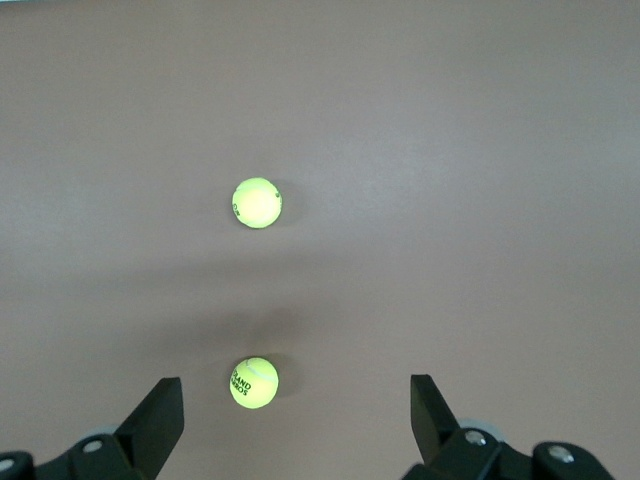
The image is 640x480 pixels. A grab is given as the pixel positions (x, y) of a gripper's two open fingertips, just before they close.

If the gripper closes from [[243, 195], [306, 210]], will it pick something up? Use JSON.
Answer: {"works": false, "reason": "finger_hits_object"}

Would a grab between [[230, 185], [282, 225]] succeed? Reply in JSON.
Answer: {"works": true}

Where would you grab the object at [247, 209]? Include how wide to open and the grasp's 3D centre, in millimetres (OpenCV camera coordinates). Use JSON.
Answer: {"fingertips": [[255, 234], [262, 172]], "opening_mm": 86, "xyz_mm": [-88, -52, 536]}

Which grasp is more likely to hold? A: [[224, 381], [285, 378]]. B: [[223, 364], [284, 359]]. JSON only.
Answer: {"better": "A", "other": "slips"}

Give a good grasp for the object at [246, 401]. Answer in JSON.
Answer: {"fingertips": [[226, 370], [283, 390]]}

